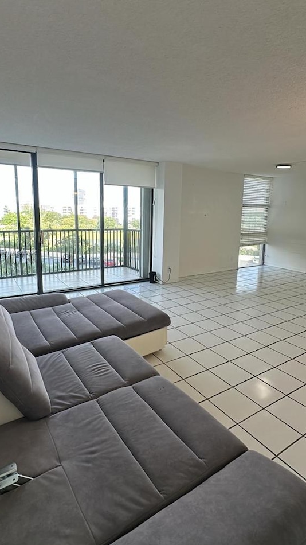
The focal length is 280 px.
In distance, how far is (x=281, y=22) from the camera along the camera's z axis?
1.17 meters

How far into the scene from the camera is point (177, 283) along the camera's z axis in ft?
17.9

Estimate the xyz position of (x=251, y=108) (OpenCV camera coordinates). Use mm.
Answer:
(814, -1352, 2211)

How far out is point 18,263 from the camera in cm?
544

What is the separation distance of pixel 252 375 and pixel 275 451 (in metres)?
0.80

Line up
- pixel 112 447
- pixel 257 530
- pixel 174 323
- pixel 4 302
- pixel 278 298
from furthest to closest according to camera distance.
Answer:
pixel 278 298, pixel 174 323, pixel 4 302, pixel 112 447, pixel 257 530

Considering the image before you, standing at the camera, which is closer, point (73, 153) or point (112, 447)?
point (112, 447)

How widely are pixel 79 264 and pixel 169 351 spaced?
3738mm

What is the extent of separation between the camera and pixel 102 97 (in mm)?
2008

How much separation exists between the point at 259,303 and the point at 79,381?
3515mm

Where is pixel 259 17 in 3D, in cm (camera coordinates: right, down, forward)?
(47, -111, 114)

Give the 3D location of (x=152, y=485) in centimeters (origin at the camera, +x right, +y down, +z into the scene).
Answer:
(0, 79, 109)

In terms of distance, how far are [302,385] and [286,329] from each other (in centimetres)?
117

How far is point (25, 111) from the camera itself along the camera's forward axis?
2327mm

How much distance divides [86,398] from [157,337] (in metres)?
1.28

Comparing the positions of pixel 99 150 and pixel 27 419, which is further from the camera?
pixel 99 150

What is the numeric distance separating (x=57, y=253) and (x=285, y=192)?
567 cm

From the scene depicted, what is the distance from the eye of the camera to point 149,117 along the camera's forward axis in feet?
8.03

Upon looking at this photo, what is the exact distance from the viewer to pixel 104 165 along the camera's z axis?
14.6 ft

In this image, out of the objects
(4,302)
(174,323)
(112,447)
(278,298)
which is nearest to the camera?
(112,447)

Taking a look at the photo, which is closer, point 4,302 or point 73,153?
point 4,302

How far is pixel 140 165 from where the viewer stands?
4805mm

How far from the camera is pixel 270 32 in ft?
4.09
